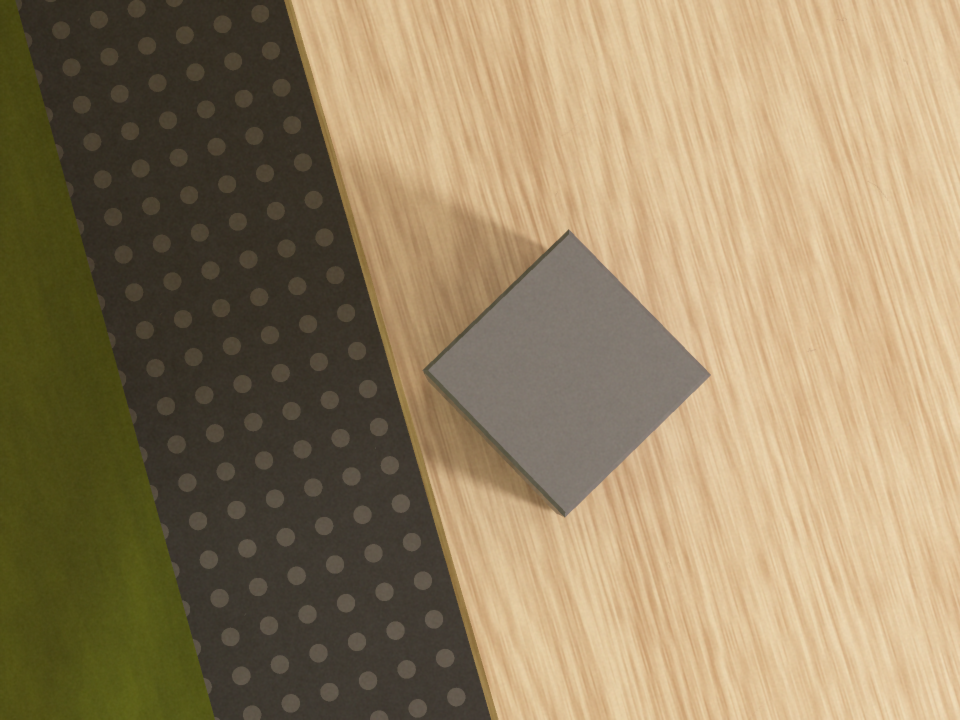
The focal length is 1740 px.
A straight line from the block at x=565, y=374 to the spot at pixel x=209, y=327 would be 31.5 in long.
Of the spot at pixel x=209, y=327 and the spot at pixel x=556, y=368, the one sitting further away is the spot at pixel x=209, y=327.
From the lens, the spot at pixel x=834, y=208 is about 19.2 in away.
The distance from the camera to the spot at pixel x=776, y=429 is 19.1 in.
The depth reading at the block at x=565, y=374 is 17.1 in.
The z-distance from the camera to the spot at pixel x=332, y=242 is 47.7 in.
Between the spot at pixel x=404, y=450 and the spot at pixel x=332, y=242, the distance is 6.0 in.
